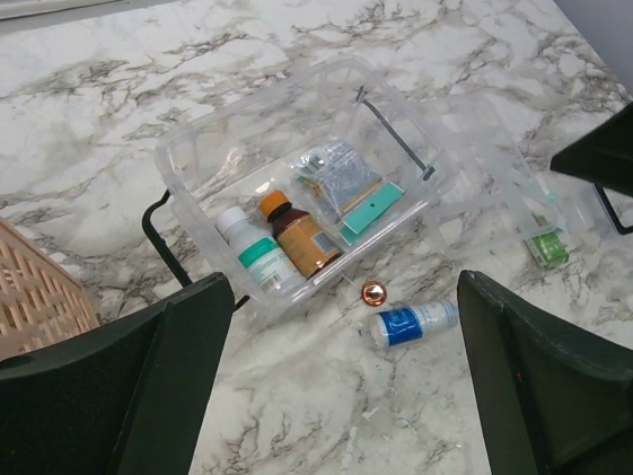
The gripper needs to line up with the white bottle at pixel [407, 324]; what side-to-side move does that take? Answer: Right: 5 cm.
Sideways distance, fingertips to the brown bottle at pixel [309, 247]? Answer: Left: 4 cm.
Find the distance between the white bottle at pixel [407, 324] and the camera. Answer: 42 cm.
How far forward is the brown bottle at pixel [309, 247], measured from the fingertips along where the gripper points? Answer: 17 cm.
